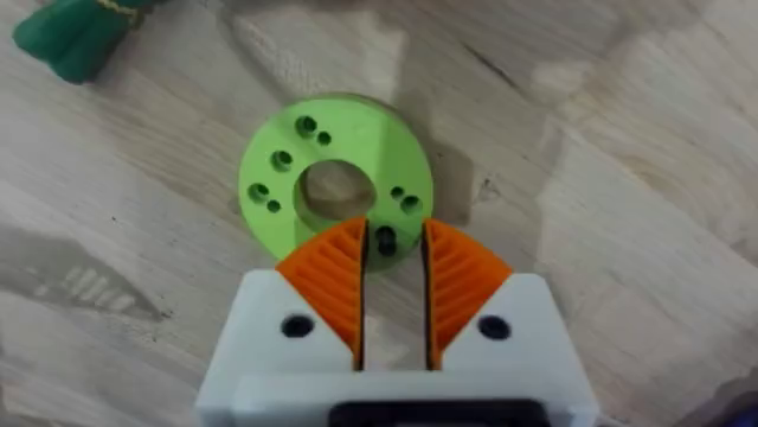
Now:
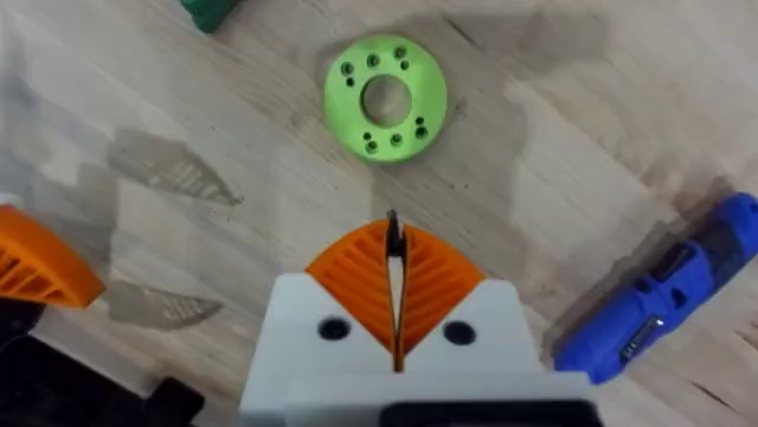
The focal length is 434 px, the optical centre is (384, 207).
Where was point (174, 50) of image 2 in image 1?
[38, 109]
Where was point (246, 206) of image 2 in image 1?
[178, 322]
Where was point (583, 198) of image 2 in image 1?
[678, 304]
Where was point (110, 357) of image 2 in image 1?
out of view
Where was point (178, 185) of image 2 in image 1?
[76, 296]
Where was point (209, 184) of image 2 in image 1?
[120, 294]
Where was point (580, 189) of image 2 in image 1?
[676, 292]
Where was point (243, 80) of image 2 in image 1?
[150, 150]
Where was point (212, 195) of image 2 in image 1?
[127, 308]
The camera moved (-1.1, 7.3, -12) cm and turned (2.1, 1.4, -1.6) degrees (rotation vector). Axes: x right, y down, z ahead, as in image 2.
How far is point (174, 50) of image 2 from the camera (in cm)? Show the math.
Match in image 1: (38, 109)
Lens distortion: small
Corrected for the turn = (38, 109) rotated by (-2.1, -1.4, 1.6) degrees = (26, 114)
Disparity in x = 26 − 174 = -148 px
Pixels from centre = 26 − 384 = -358 px
Depth = (focal length × move right − pixels from centre × move ahead) / disparity = (434 × (-1.1) − (-358) × (-12)) / (-148) = (-477.4 − 4296) / (-148) = -4773.4 / (-148) = 32.3 cm
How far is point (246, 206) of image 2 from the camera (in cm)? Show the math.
Match in image 1: (178, 322)
Lens distortion: small
Corrected for the turn = (178, 322) rotated by (-2.1, -1.4, 1.6) degrees = (159, 335)
Disparity in y = 335 − 206 = 129 px
Pixels from centre = 335 − 207 = 128 px
Depth = (focal length × move down − pixels from centre × move ahead) / disparity = (434 × 7.3 − 128 × (-12)) / 129 = (3168.2 − (-1536)) / 129 = 4704.2 / 129 = 36.5 cm
